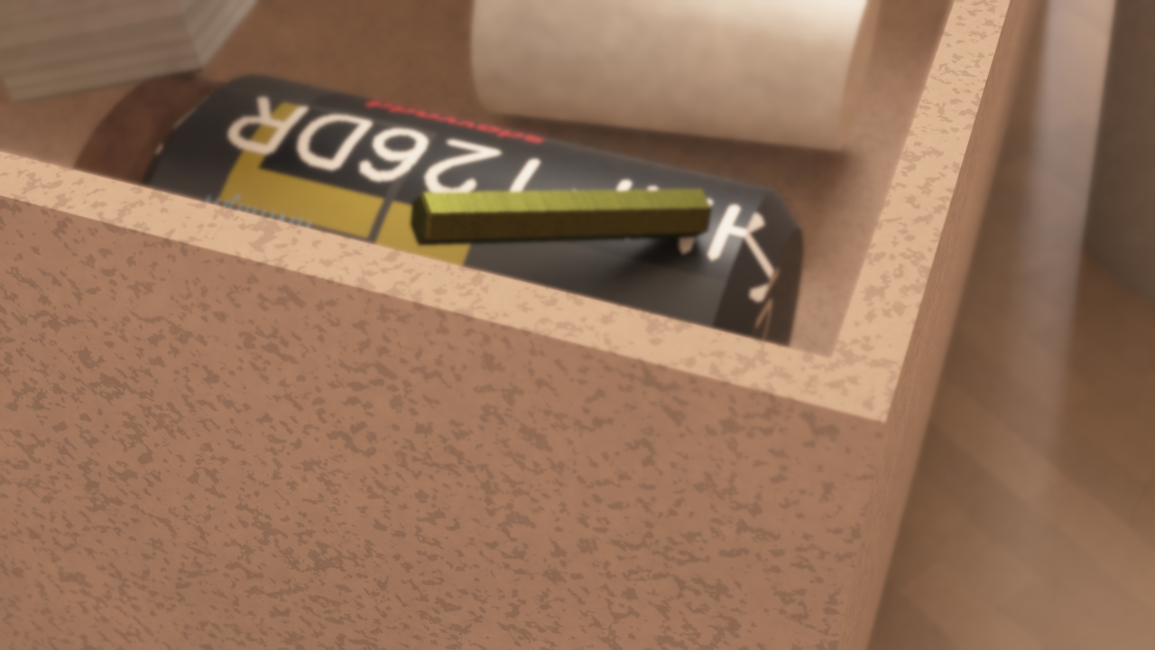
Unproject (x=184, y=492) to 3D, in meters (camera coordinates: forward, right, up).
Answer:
(0.170, -0.042, -0.018)

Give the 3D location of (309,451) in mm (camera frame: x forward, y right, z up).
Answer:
(158, -27, -13)

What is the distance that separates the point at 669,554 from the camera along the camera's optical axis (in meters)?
0.149

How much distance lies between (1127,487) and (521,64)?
0.179 metres

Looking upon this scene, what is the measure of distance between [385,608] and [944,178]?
0.074m

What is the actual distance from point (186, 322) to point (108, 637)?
6.4 centimetres

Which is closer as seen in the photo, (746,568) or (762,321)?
(746,568)

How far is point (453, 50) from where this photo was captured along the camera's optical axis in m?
0.469

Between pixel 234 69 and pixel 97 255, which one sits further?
pixel 234 69

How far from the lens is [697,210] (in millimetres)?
274

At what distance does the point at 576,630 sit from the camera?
0.162m

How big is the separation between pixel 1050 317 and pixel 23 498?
10.99 inches

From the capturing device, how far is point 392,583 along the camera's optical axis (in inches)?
6.62

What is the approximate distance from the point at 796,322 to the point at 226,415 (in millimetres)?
242

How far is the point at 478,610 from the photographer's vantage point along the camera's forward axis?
0.544 feet

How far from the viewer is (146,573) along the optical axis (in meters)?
0.184

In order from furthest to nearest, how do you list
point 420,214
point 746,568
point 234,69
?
point 234,69, point 420,214, point 746,568

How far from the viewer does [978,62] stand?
0.550 feet

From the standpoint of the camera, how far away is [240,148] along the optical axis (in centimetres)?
29.8

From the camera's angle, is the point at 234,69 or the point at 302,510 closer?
the point at 302,510

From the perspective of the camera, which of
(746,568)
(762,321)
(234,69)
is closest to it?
(746,568)

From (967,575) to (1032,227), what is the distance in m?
0.122

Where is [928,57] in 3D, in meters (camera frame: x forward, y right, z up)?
(0.470, 0.104, 0.079)
